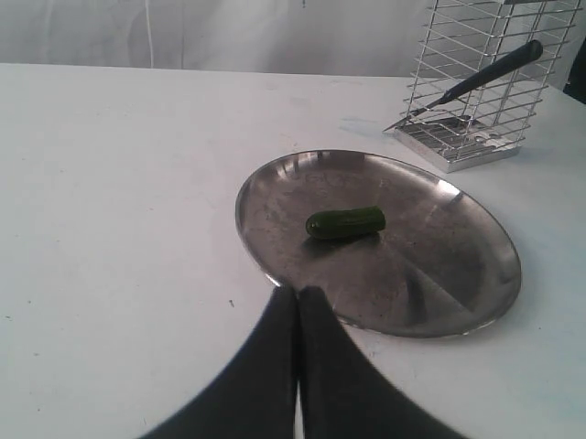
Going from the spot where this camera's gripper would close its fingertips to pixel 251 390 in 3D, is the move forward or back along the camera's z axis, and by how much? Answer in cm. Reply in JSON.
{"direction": "back", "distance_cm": 4.8}

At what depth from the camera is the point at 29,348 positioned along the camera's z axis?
276mm

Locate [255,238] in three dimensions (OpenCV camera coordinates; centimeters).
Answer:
(-3.1, 3.4, 38.8)

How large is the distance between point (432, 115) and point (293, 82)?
0.22 meters

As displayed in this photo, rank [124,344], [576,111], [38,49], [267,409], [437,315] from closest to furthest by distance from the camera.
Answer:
[267,409] → [124,344] → [437,315] → [38,49] → [576,111]

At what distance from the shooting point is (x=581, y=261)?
0.44m

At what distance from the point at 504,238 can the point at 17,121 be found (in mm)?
522

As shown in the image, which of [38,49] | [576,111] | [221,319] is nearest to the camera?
[221,319]

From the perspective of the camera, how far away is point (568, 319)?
0.37 m

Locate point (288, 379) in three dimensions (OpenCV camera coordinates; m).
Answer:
(-0.001, 0.030, 0.076)

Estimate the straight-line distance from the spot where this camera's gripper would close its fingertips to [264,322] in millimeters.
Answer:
26

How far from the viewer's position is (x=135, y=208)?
1.312 ft

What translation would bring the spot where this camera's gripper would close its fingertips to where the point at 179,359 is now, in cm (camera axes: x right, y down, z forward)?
(-7.2, 7.0, 16.6)

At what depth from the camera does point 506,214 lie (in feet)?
1.63

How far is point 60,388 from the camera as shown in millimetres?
260

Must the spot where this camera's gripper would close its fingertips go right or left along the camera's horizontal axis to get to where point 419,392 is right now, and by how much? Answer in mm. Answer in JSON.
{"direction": "right", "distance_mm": 81}

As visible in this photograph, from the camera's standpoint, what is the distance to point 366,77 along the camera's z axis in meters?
0.80

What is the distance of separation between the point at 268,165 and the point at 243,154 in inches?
2.25

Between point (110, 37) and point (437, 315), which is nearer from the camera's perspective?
point (437, 315)

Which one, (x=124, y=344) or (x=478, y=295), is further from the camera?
(x=478, y=295)

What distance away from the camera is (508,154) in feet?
2.05

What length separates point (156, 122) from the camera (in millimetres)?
543

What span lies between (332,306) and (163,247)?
144 mm

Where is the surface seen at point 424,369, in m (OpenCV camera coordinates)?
(0.090, 0.116, 0.308)

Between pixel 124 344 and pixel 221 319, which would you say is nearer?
pixel 124 344

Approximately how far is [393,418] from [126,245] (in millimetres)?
332

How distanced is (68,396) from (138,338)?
5.0 cm
